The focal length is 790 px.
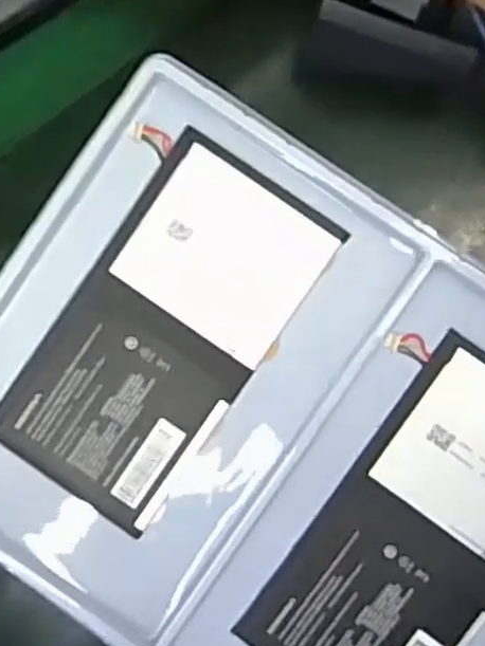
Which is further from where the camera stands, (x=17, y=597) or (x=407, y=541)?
(x=17, y=597)

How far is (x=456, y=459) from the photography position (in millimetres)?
363

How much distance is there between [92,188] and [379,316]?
0.146 metres

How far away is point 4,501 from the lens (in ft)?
1.228

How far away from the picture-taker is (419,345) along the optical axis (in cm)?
36.5

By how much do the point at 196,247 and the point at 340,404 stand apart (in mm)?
100

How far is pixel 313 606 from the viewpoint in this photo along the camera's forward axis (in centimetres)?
36.5

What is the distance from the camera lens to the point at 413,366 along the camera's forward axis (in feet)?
1.196

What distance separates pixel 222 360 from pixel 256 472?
5.5 centimetres

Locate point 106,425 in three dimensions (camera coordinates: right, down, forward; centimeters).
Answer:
(-6.4, 4.9, 37.4)

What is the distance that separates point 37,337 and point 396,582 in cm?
20.3

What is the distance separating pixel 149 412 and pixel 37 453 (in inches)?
2.22

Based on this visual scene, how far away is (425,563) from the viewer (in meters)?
0.360

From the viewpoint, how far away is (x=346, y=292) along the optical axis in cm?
36.6

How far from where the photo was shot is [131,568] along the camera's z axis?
37.1cm

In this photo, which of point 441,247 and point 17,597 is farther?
point 17,597

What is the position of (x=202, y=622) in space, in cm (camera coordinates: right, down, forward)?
(-1.8, 14.0, 36.7)

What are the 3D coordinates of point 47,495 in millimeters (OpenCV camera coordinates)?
(-92, 82, 375)

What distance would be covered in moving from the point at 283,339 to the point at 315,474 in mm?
64

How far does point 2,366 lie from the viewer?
1.237ft
